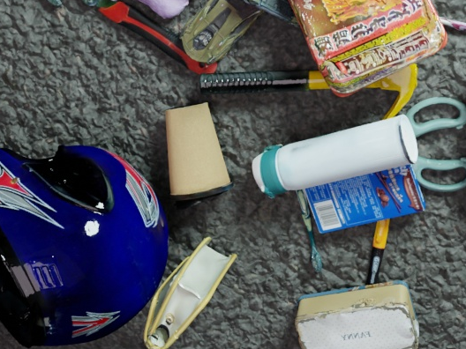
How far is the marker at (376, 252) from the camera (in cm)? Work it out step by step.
Edge pixels: (384, 219), (373, 284)
Real span across the line of sight ~ 9.5 cm
Apparent span = sqrt((384 - 373)**2 + (284 - 219)**2) = 66 px
Focal length ~ 810 px
Depth = focal length * real span / apparent span = 810 * 9.5 / 66 = 116.6 cm
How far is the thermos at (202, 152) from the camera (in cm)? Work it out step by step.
Edge pixels: (183, 106), (203, 198)
Real span across the line of sight ~ 13.2 cm
Apparent span = sqrt((203 - 183)**2 + (198 - 106)**2) = 94 px
Depth = focal length * real span / apparent span = 810 * 13.2 / 94 = 113.7 cm
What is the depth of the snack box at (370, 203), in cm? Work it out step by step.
Edge pixels: (309, 215), (420, 189)
Real span across the line of sight ~ 15.9 cm
Apparent span = sqrt((420 - 309)**2 + (215 - 189)**2) = 114 px
Depth = focal length * real span / apparent span = 810 * 15.9 / 114 = 113.0 cm
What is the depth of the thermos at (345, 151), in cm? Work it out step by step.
Edge pixels: (253, 177), (415, 137)
Real span across the line of sight ~ 22.5 cm
Apparent span = sqrt((415 - 253)**2 + (177 - 137)**2) = 167 px
Depth = focal length * real span / apparent span = 810 * 22.5 / 167 = 109.1 cm
